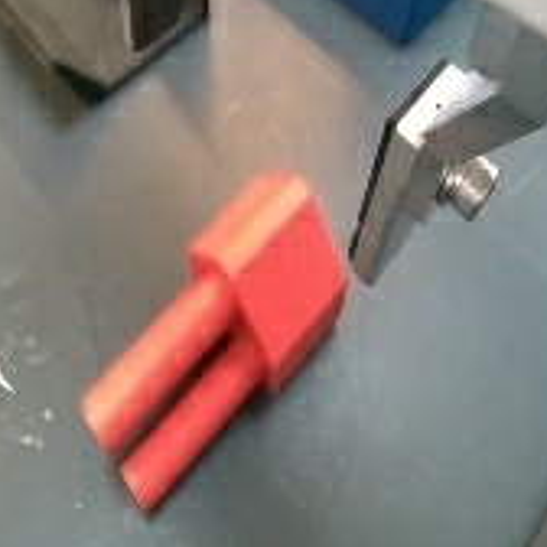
Operator: The surface at (441, 424) closer than 47 centimetres to the lens?
Robot: yes
Operator: Work out how far the surface at (314, 1) is from the surface at (441, 424). No need to be exact. Say it as you would aloud.
Robot: twenty-one centimetres
Operator: At what distance from the camera does the surface at (17, 437) appear? No need to be exact. Say it as you would aloud.
Robot: twenty centimetres
Operator: Say how far the surface at (493, 83) is from the surface at (447, 340). No need to be exact. Say it as you would aloud.
Robot: fifteen centimetres
